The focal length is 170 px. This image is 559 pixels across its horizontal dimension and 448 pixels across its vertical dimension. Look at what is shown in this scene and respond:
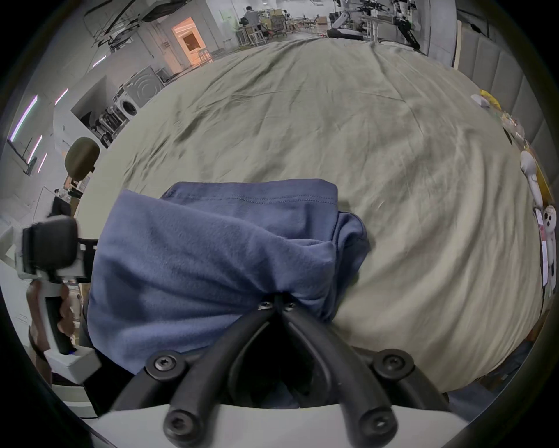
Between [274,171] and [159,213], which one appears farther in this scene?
[274,171]

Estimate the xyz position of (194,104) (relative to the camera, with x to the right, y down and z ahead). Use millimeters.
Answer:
(-187, -263, 269)

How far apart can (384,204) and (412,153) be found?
7.9cm

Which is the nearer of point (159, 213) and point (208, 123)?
point (159, 213)

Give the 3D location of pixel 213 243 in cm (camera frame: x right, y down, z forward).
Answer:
(-4.0, 1.2, 9.4)

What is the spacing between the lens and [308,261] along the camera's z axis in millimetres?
87

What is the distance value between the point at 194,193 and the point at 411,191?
0.200m

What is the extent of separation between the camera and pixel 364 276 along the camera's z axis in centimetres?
9.9

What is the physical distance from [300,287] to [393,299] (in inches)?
2.76

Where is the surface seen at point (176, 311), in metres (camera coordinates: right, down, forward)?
(-0.074, 0.063, 0.093)

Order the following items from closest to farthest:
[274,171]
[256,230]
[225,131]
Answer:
[256,230] < [274,171] < [225,131]

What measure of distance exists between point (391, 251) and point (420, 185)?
0.072 meters

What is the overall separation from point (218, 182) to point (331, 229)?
11.7 centimetres

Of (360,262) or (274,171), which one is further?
(274,171)

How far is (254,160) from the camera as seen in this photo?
0.509 feet

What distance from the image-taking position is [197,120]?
0.225 m

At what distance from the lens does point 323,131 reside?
0.500 feet

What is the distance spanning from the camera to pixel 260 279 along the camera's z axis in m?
0.092

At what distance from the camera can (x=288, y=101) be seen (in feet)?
0.617

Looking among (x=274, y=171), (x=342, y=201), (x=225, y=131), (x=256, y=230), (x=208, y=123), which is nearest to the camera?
(x=256, y=230)

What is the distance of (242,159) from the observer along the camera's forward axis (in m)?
0.160

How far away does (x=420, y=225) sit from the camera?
3.93 inches

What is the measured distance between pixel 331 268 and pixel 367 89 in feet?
0.891
